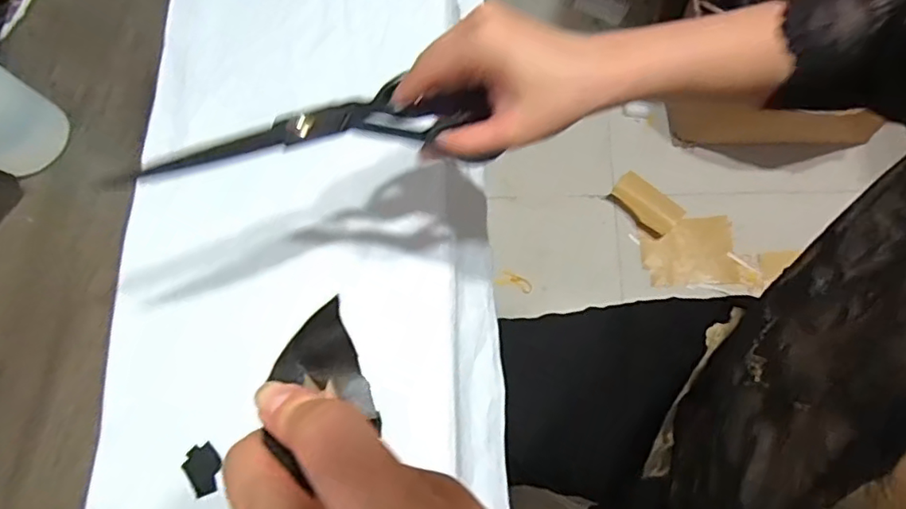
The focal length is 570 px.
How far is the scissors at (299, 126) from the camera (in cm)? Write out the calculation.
Edges: (142, 166), (481, 121)
Real span parallel to the image plane: about 21.0 cm
Apparent span = sqrt((481 - 142)^2 + (166 - 121)^2) = 342 px
Distance = focal length * real span / apparent span = 570 * 21.0 / 342 = 35.0 cm
